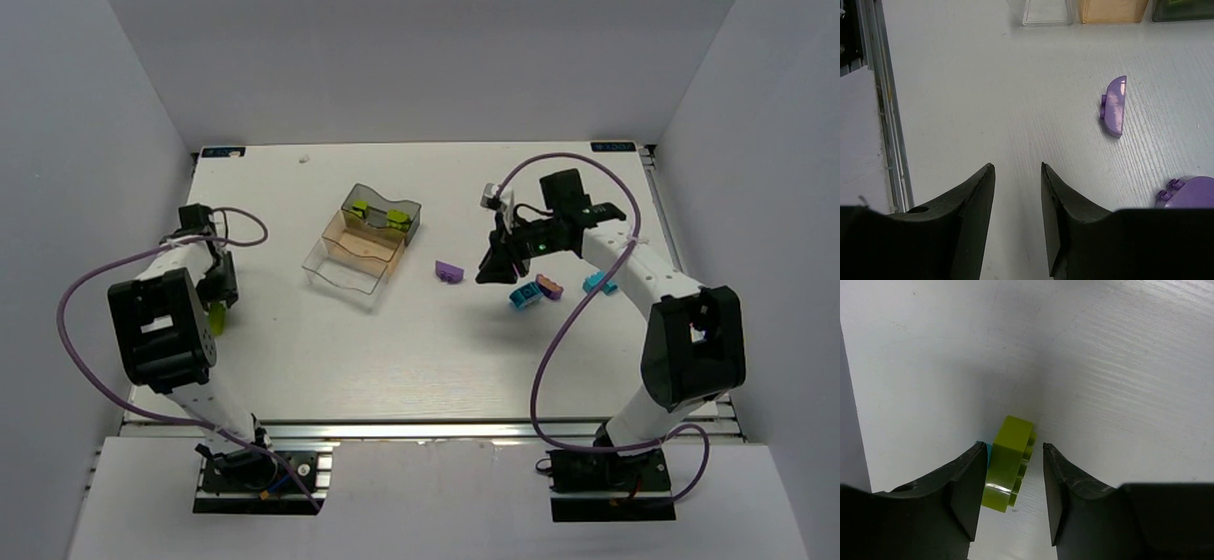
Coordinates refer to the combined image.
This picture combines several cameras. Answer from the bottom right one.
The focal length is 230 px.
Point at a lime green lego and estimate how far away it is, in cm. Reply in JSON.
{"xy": [1010, 463], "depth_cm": 14.0}
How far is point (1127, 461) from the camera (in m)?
0.159
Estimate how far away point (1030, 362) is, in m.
0.137
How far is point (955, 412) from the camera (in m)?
0.170
